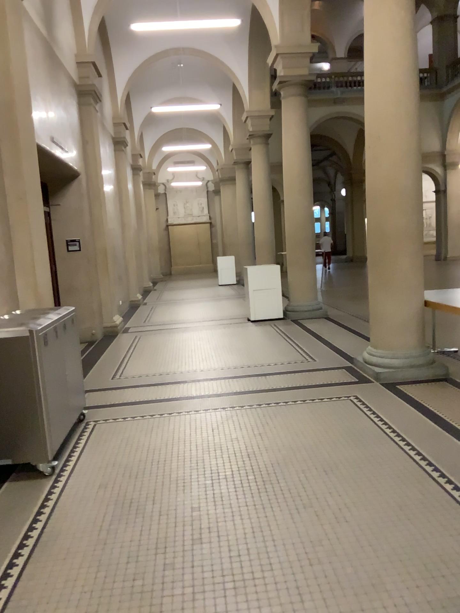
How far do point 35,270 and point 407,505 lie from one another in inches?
148

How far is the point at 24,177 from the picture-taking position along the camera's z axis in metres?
4.59

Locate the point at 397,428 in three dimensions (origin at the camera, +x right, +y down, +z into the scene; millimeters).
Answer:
(1225, 911, 3736)

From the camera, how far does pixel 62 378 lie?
12.6ft

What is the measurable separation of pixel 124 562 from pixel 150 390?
2530 mm

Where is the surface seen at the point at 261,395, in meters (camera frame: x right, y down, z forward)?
(0.28, 0.84, 4.73)

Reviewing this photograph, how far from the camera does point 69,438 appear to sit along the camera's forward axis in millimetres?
3900

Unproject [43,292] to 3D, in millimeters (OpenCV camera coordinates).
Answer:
(-1844, -123, 4992)

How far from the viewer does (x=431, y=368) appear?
16.3 ft

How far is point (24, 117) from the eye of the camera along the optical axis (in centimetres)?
457

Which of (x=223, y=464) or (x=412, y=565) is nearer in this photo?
(x=412, y=565)

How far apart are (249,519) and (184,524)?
1.12 feet

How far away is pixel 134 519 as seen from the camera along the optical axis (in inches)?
109

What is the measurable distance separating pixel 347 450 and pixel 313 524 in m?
0.93

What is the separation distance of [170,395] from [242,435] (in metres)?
1.16

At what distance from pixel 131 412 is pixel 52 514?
1.66 meters

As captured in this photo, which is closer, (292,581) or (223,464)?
(292,581)

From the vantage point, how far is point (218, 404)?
15.0ft

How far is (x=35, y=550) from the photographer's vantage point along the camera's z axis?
2547 millimetres

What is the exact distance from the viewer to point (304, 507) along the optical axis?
2.77 meters
